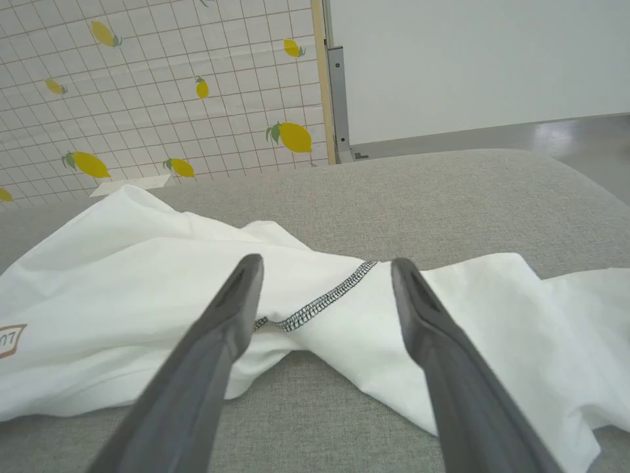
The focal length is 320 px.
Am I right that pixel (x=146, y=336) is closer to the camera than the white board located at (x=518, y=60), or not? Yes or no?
Yes.
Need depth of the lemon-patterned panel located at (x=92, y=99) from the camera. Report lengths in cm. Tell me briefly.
The range from the camera to the lemon-patterned panel located at (x=92, y=99) is 79.3 cm.
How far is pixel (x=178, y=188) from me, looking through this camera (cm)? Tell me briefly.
Pixel (x=178, y=188) lies at roughly 40.2 cm from the camera.
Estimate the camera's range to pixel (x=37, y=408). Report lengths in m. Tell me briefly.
In this image, the depth of pixel (x=37, y=408) is roughly 0.179 m.
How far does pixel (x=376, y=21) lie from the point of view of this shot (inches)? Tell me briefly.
From where the picture was taken, pixel (x=376, y=21) is about 33.4 in away.
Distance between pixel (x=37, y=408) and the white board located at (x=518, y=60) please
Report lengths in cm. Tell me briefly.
Straight-line distance, pixel (x=37, y=408) to the white board located at (x=518, y=60): 122.3 cm.
